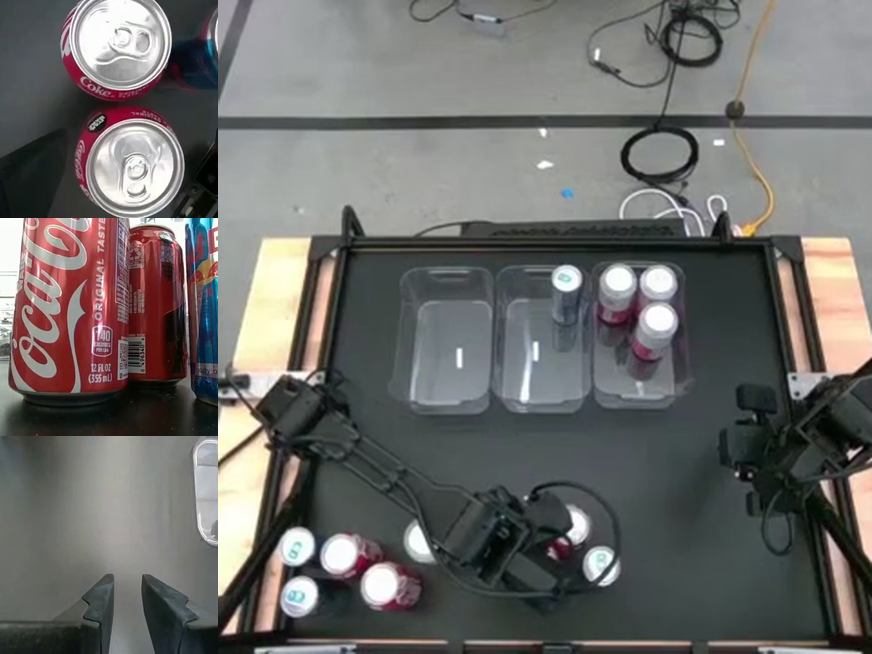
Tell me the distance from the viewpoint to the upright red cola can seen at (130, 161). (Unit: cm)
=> The depth is 11.9 cm.
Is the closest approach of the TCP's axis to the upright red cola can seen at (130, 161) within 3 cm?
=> yes
